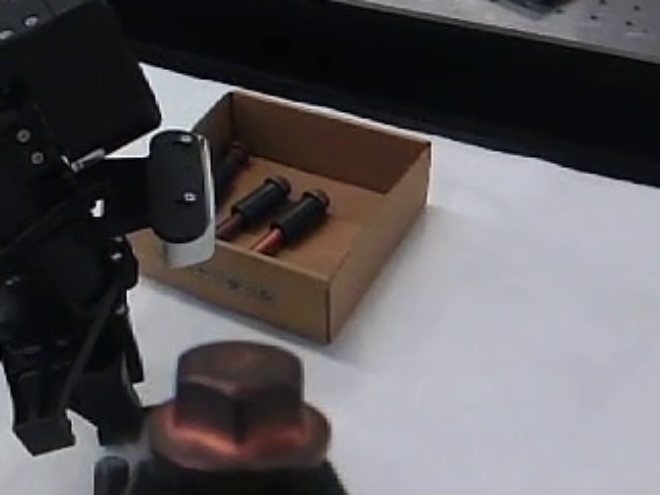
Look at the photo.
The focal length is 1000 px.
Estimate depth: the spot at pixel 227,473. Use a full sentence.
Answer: The spot at pixel 227,473 has a depth from the camera of 0.097 m.
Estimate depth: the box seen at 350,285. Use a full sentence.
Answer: The box seen at 350,285 has a depth from the camera of 0.584 m.
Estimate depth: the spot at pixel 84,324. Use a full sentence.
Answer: The spot at pixel 84,324 has a depth from the camera of 0.408 m.
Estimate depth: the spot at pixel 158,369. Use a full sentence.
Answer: The spot at pixel 158,369 has a depth from the camera of 0.564 m.
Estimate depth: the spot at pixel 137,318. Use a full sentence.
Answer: The spot at pixel 137,318 has a depth from the camera of 0.594 m.
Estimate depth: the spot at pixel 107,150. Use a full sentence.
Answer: The spot at pixel 107,150 has a depth from the camera of 0.385 m.
